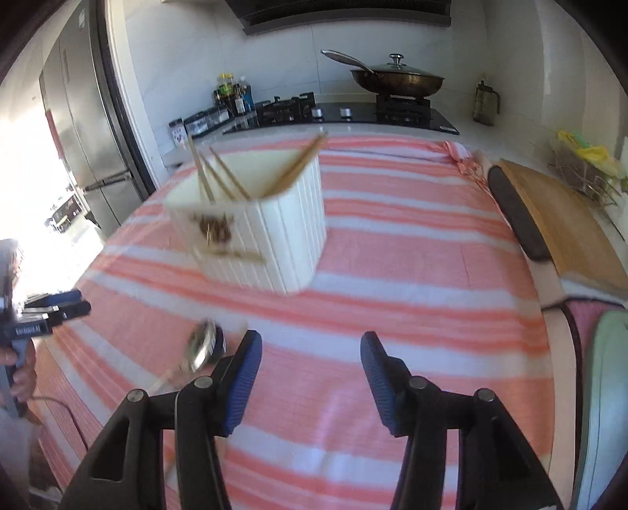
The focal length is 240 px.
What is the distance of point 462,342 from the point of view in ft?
0.655

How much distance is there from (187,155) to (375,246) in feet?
2.433

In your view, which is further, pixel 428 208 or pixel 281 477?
pixel 428 208

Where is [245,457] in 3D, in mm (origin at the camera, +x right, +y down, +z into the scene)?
(-59, 174, 147)

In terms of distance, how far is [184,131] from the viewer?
740 millimetres

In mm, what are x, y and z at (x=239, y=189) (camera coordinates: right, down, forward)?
(-98, -87, 302)

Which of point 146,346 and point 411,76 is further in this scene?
point 411,76

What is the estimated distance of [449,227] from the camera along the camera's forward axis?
324 mm

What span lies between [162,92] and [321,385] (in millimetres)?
1064

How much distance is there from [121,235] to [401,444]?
2.148ft

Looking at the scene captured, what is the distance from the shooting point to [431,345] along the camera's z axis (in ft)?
0.674

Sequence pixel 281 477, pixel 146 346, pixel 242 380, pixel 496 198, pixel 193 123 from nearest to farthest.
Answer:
pixel 242 380, pixel 281 477, pixel 146 346, pixel 496 198, pixel 193 123

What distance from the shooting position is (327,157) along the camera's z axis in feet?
1.769

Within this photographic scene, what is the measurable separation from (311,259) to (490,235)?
27.9 cm

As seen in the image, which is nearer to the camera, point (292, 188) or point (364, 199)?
point (292, 188)

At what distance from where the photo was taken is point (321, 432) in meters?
0.163

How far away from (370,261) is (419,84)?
636mm

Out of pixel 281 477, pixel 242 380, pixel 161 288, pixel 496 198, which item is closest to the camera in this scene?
pixel 242 380

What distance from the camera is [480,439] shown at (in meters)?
0.043

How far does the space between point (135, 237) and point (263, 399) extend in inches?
17.75

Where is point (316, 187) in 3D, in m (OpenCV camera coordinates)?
(0.003, -0.076, 0.264)

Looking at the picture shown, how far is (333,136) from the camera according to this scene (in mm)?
558

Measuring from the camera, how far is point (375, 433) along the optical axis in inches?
6.16
